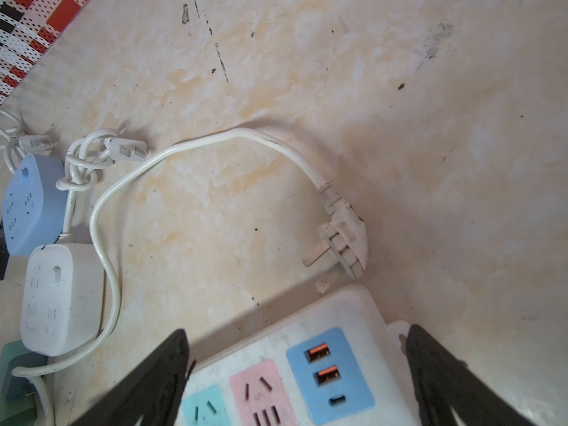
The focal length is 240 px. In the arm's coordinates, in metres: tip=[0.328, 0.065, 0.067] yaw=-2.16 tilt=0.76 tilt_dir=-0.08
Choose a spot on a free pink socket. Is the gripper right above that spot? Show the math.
Free pink socket: pixel (263, 403)
Spot straight below the gripper: (319, 321)
Offset right in the picture ≈ -0.035 m
Offset up in the picture ≈ -0.044 m
Picture right, in the arm's axes = (cos(yaw), sin(yaw)) = (cos(-2.16), sin(-2.16)) = (-0.556, -0.831)
Picture up, in the arm's axes = (-sin(yaw), cos(yaw)) = (0.831, -0.556)
Move = offset right × picture right + offset up × picture up = -0.035 × (-0.556, -0.831) + (-0.044) × (0.831, -0.556) = (-0.017, 0.054) m
New position = tip + move = (0.328, 0.065) + (-0.017, 0.054) = (0.311, 0.119) m
Distance to move = √((-0.017)² + 0.054²) = 0.057 m
Lined up (within 0.02 m)? 0.057 ≥ 0.02, so no
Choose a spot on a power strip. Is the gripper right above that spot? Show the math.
Power strip: pixel (322, 369)
Spot straight below the gripper: (319, 321)
Offset right in the picture ≈ 0.000 m
Offset up in the picture ≈ -0.022 m
Picture right, in the arm's axes = (cos(yaw), sin(yaw)) = (cos(-2.16), sin(-2.16)) = (-0.556, -0.831)
Picture up, in the arm's axes = (-sin(yaw), cos(yaw)) = (0.831, -0.556)
Move = offset right × picture right + offset up × picture up = 0.000 × (-0.556, -0.831) + (-0.022) × (0.831, -0.556) = (-0.018, 0.012) m
New position = tip + move = (0.328, 0.065) + (-0.018, 0.012) = (0.310, 0.077) m
Distance to move = √((-0.018)² + 0.012²) = 0.022 m
Lined up (within 0.02 m)? 0.022 ≥ 0.02, so no
